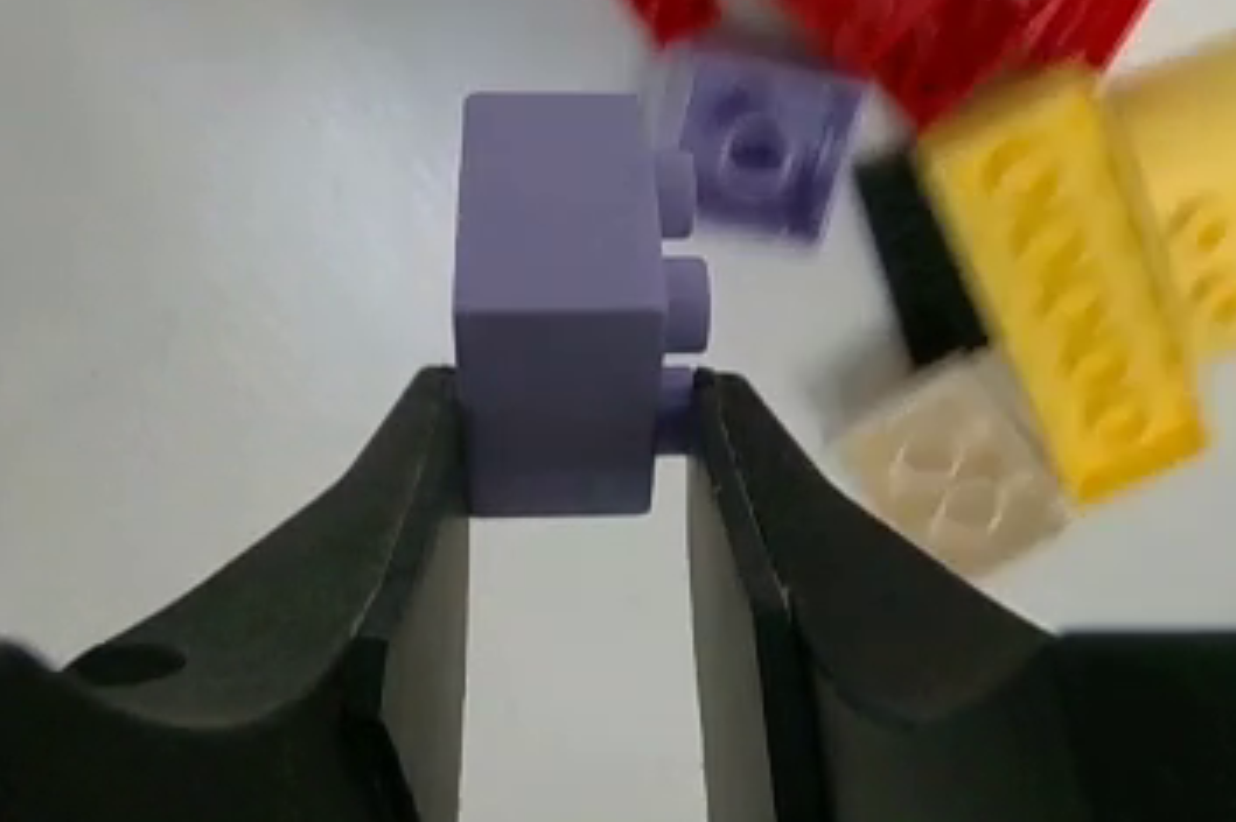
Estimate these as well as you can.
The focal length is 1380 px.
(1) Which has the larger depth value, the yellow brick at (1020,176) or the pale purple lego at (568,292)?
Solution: The yellow brick is farther.
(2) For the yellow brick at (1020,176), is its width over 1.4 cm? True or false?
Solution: True.
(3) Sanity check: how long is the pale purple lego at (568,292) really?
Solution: It's 4.4 cm long.
